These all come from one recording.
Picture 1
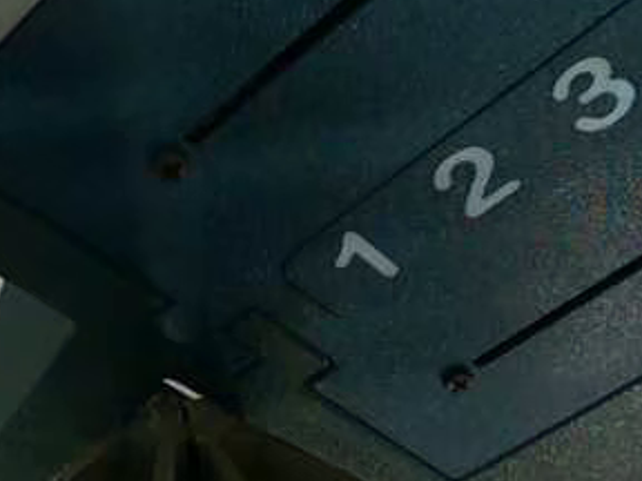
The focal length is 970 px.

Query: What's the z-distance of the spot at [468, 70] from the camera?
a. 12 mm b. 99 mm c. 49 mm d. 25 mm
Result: b
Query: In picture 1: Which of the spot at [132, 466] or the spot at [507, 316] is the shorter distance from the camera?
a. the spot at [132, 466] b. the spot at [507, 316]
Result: a
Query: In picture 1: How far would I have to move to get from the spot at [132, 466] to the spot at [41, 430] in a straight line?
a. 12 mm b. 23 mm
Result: b
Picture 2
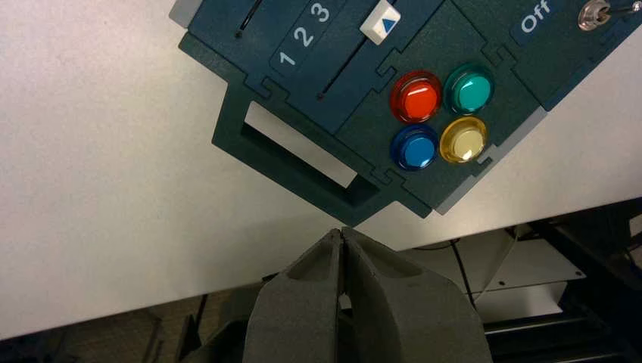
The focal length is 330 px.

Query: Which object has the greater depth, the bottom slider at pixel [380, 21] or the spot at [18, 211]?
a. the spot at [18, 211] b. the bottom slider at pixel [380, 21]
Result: a
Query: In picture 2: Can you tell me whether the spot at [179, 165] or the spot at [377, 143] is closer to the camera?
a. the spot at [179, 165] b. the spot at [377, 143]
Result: b
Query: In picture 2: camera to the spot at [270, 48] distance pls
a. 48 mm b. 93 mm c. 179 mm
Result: c
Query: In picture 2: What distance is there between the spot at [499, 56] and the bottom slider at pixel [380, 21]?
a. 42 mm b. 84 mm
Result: b
